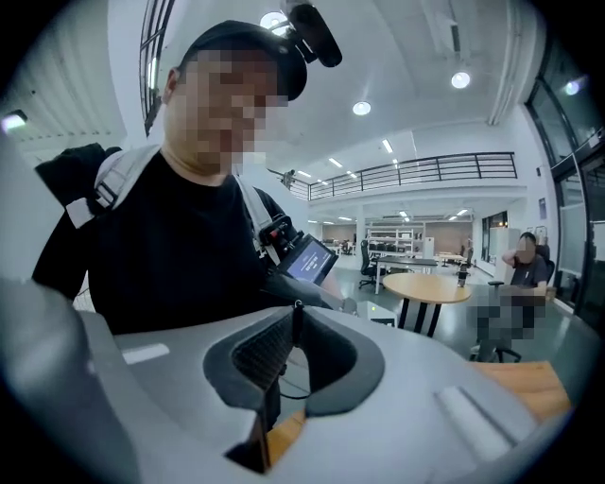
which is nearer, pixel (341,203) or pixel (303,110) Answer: pixel (303,110)
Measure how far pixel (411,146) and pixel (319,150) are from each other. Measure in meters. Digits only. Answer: 3.01
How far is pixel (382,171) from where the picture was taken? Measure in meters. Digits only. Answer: 3.87
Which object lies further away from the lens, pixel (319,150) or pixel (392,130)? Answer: pixel (319,150)
